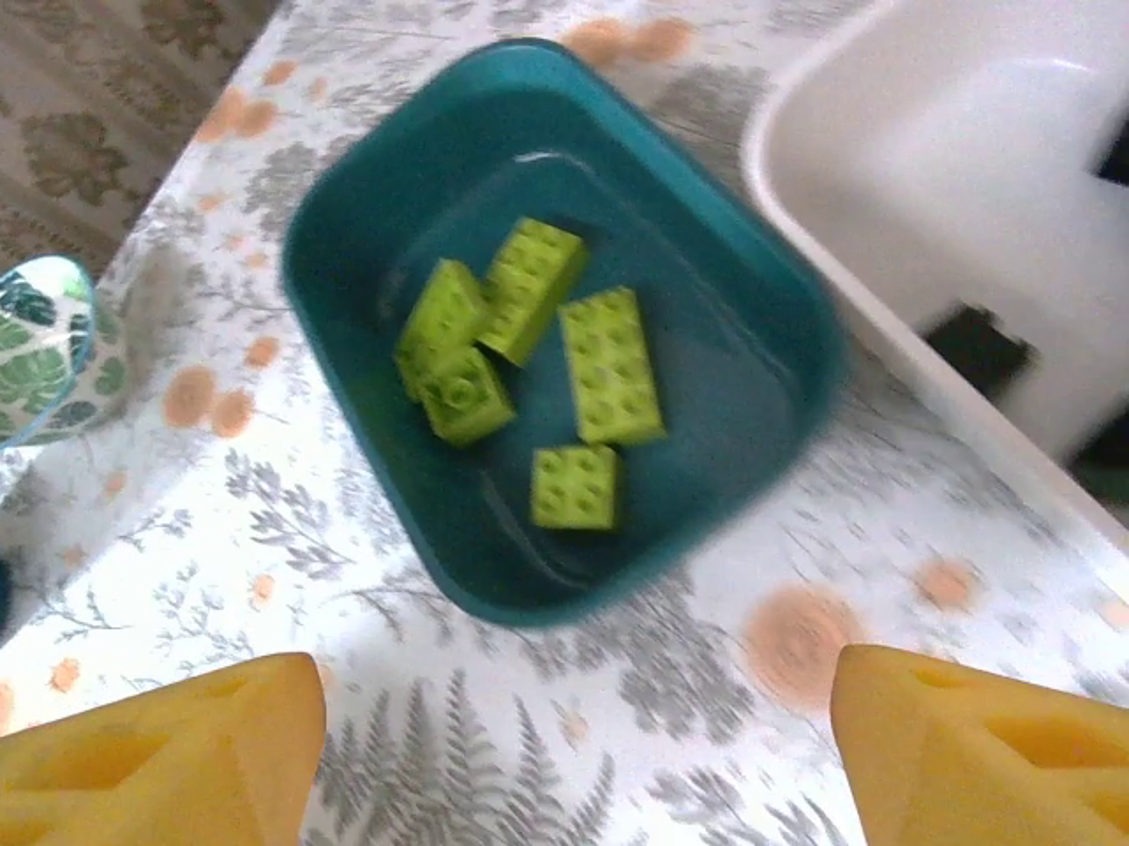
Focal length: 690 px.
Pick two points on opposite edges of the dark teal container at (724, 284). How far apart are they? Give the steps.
Real span ≈ 16.3 cm
Opposite edges: (374, 471), (717, 185)
Span in pixels = √((717 - 374)² + (471 - 185)²) = 447 px
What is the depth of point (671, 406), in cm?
29.1
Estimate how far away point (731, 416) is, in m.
0.281
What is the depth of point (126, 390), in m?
0.415
